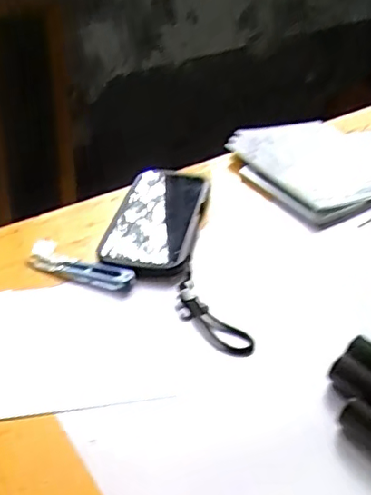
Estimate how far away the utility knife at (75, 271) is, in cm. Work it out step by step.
Edge pixels: (28, 263), (133, 282)
Real span parallel to the image plane ≈ 9.4 cm
Apparent span = √((133 - 28)² + (282 - 263)²) = 107 px
Focal length ≈ 550 px
Depth = focal length · real span / apparent span = 550 · 9.4 / 107 = 48.3 cm
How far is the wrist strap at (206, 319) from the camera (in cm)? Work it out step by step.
Edge pixels: (178, 289), (251, 355)
Real span parallel to the image plane ≈ 7.8 cm
Apparent span = √((251 - 178)² + (355 - 289)²) = 98 px
Depth = focal length · real span / apparent span = 550 · 7.8 / 98 = 43.8 cm
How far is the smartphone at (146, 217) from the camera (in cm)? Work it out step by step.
Edge pixels: (167, 170), (138, 275)
Real span parallel to the image plane ≈ 11.0 cm
Apparent span = √((167 - 138)² + (275 - 170)²) = 109 px
Depth = focal length · real span / apparent span = 550 · 11.0 / 109 = 55.5 cm
